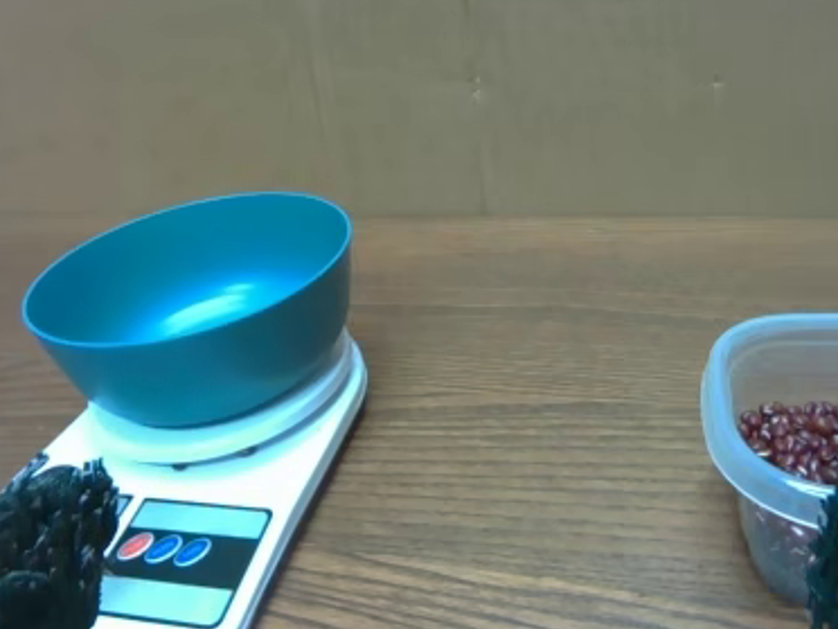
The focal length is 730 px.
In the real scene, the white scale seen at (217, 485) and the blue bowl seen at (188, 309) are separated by 0.14m, point to point.
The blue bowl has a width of 0.14m.
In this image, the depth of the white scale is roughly 0.34m.
